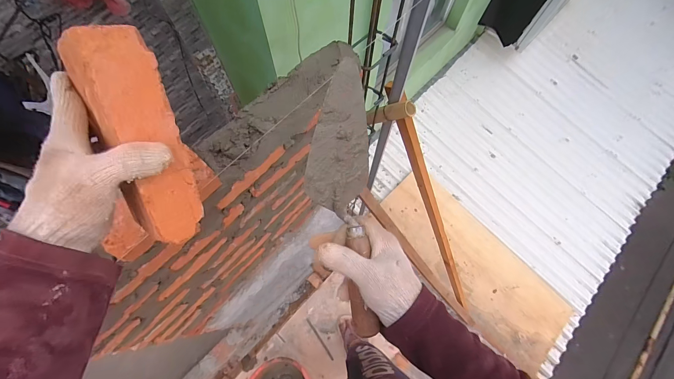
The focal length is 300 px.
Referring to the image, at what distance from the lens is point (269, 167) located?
2.069ft

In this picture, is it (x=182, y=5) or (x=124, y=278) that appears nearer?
(x=124, y=278)

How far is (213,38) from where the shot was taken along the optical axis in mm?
1834

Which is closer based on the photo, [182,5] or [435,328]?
[435,328]

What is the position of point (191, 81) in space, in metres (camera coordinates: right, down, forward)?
(-0.988, -0.734, 2.045)

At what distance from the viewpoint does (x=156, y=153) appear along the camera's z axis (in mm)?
255

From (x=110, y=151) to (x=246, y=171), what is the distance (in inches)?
12.97

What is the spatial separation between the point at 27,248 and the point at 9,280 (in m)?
0.024

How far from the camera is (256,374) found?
1047 mm

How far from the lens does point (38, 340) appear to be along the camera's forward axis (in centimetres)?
21.9

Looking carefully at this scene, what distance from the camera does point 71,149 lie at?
25.0 cm

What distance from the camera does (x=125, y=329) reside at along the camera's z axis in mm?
621

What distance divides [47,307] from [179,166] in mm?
144

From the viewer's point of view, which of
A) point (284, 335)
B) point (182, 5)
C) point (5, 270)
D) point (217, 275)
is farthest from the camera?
point (182, 5)

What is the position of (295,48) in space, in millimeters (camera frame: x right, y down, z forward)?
(-192, -644, 1375)

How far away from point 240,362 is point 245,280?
28.49 inches

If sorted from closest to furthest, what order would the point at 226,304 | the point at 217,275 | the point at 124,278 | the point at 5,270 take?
the point at 5,270 < the point at 124,278 < the point at 217,275 < the point at 226,304

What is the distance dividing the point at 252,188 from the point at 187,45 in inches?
64.23

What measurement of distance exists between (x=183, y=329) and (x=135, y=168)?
849mm

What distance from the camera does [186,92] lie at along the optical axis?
2.100m

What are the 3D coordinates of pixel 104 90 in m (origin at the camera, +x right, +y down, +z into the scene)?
(-0.182, -0.077, 0.236)

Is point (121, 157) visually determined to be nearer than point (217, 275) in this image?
Yes

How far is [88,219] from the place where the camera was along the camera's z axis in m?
0.240
